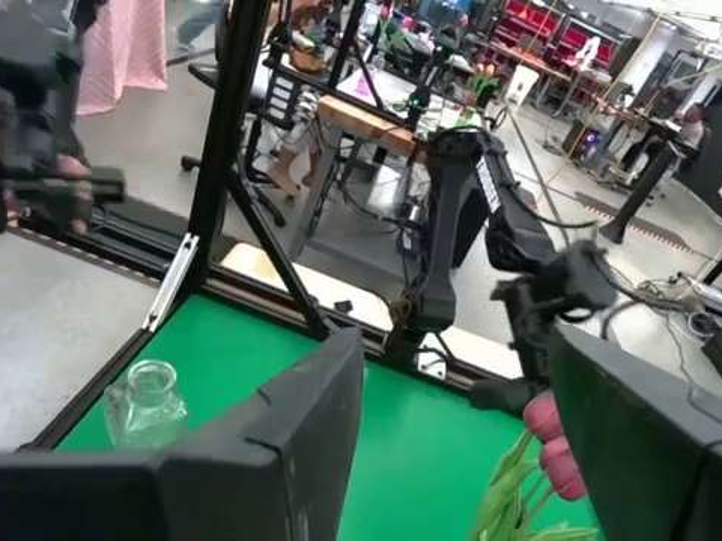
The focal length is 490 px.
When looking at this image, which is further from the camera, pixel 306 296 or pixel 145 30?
pixel 145 30

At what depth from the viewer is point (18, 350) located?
63.74 inches

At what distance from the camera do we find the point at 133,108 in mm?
3212

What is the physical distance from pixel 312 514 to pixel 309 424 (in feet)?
0.047

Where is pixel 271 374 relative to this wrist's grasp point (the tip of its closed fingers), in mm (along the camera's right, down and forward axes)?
(-151, 138, 636)

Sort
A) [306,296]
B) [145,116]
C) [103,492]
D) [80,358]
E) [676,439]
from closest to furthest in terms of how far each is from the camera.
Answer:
1. [103,492]
2. [676,439]
3. [306,296]
4. [80,358]
5. [145,116]

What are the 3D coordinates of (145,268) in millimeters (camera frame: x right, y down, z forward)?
(-349, -4, 826)

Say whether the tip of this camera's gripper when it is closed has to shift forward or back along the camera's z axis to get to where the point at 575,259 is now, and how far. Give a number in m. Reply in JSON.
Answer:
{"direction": "forward", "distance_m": 0.391}

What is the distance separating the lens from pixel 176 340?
0.740 metres

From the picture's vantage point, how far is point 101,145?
2.732 metres

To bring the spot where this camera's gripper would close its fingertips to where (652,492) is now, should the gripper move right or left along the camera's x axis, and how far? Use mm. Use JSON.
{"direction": "right", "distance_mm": 22}

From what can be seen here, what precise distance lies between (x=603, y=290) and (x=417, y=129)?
166.3cm

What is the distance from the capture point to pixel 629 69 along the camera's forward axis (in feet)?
16.696

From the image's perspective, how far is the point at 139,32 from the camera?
3275 millimetres

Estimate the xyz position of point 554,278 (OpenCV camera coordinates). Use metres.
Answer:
(0.210, 0.009, 0.515)

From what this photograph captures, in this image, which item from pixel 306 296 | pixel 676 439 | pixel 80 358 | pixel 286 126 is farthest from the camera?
pixel 286 126

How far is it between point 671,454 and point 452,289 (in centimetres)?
70.9

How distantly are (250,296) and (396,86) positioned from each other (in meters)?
1.866

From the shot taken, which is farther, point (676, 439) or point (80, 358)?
point (80, 358)

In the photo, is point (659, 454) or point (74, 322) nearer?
point (659, 454)

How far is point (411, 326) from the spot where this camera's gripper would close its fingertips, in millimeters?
688

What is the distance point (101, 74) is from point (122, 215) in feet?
8.023

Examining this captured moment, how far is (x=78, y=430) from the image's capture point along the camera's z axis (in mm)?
586

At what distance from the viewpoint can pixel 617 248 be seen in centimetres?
418.4

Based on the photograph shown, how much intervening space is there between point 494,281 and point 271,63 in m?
1.826

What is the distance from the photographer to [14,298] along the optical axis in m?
1.772

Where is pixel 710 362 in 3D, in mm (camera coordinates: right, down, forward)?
(2385, 633, 3136)
